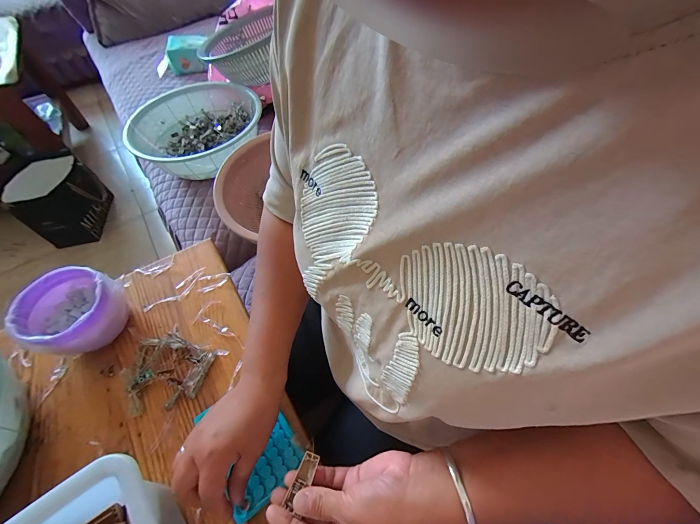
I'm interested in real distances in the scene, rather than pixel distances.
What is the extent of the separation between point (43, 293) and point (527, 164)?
589 millimetres

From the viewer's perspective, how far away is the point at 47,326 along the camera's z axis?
16.46 inches

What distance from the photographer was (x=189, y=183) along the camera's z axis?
0.770m

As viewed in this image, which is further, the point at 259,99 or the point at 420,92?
the point at 259,99

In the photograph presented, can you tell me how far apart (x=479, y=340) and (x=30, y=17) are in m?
2.202

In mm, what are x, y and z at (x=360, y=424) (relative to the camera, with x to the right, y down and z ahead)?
(16, 253, 463)

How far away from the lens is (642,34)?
0.331 ft

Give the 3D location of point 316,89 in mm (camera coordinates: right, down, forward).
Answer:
(-24, -124, 214)

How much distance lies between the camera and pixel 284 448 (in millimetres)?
365

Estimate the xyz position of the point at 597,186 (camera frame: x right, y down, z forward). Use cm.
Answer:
(10.1, -3.1, 12.1)

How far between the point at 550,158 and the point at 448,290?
8.4 cm

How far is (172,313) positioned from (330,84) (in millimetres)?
439

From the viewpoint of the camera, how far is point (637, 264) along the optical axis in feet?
0.391

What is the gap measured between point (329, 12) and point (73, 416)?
0.562 meters

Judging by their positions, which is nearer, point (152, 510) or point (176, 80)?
point (152, 510)

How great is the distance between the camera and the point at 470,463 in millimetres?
256

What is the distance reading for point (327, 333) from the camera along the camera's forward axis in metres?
0.433

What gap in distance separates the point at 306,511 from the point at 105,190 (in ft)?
5.021

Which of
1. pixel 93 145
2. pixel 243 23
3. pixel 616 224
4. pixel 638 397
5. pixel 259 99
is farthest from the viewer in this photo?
pixel 93 145

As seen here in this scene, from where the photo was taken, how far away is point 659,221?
113 mm

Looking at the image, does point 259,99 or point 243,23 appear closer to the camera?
point 259,99

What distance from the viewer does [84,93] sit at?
1.677 m

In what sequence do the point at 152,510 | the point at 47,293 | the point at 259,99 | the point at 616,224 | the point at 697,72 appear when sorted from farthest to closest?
the point at 259,99
the point at 47,293
the point at 152,510
the point at 616,224
the point at 697,72
